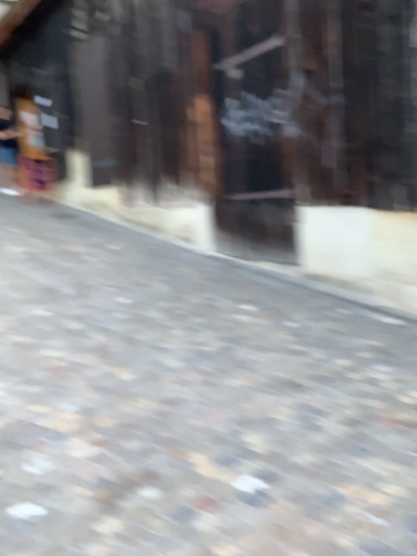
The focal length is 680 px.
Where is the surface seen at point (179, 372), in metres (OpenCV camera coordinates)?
(-0.17, 0.55, 4.07)

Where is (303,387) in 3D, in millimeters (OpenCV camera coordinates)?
(516, 592, 3726)

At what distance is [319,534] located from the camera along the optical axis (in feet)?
7.83

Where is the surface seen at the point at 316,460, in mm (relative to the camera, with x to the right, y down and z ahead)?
(453, 763, 2902)

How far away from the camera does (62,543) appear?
2.45 m

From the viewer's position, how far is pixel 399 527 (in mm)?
2394

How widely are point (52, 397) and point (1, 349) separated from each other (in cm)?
94

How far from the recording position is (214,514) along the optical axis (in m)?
2.56

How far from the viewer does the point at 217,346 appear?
4.53 metres

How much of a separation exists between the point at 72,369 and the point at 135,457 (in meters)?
1.26

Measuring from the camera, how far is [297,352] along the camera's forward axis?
4.33m

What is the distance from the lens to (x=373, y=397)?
3530 mm

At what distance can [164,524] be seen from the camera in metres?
2.52

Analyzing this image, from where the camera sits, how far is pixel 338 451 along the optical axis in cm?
297
